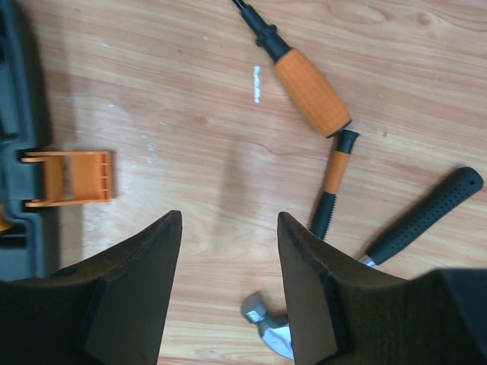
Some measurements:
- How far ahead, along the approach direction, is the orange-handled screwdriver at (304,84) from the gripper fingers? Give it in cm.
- Around 9.4 cm.
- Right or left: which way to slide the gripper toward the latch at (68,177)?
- Left.
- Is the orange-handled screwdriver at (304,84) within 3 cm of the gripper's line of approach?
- No.
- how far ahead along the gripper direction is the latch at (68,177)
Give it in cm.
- Around 5.4 cm.
